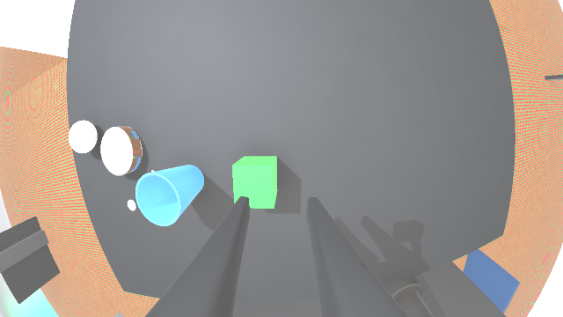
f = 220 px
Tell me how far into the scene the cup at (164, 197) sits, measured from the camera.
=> 11.1 inches
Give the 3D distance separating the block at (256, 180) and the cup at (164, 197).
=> 5.8 inches
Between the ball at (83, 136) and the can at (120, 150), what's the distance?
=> 3.8 inches
